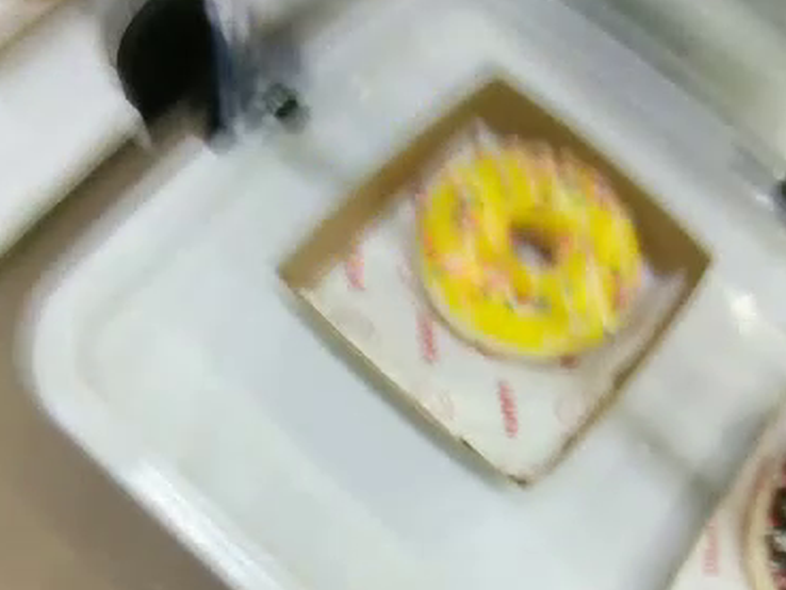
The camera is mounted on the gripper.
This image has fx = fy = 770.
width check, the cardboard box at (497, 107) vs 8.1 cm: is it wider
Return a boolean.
true
